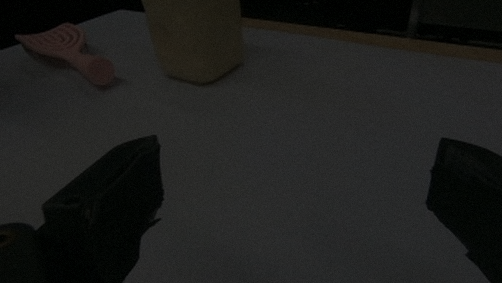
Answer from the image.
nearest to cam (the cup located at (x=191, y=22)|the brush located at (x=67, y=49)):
the cup
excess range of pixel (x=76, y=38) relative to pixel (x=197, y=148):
16.3cm
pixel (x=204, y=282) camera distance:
17.4cm
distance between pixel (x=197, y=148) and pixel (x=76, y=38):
28.8cm
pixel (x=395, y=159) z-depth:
23.5cm
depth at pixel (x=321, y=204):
20.8cm
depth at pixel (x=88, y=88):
37.7cm
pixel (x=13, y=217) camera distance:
22.5cm
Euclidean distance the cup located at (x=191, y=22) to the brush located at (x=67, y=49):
20.5cm
